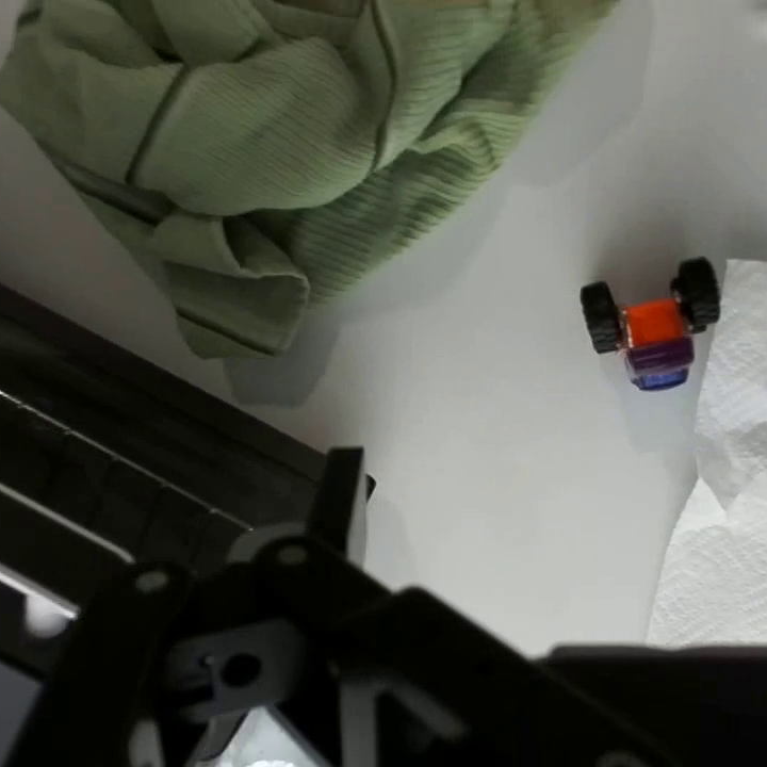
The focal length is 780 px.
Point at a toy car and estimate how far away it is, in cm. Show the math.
Pixel: (647, 331)
Edge pixels: (592, 345), (719, 314)
Apparent size = sqrt((719 - 592)^2 + (345 - 314)^2) = 131 px
True size ≈ 5.2 cm
Distance = focal length * true size / apparent size = 780 * 5.2 / 131 = 31.0 cm
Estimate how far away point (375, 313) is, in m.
0.40
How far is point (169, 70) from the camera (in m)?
0.31
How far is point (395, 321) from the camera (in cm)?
39.8
